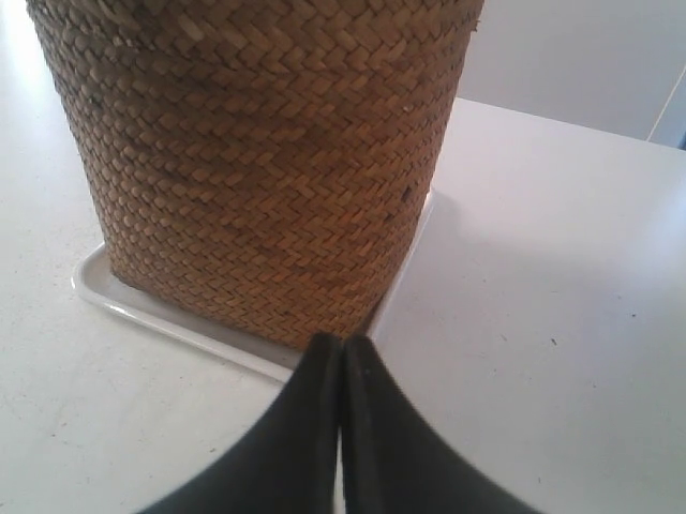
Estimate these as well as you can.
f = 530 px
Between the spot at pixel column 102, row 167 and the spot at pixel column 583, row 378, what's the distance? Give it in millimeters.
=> 302 mm
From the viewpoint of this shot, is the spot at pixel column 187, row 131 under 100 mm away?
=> Nope
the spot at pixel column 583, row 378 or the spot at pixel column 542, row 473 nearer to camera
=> The spot at pixel column 542, row 473
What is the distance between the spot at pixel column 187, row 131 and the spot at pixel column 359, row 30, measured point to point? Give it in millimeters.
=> 80 mm
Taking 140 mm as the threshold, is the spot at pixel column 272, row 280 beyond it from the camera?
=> Yep
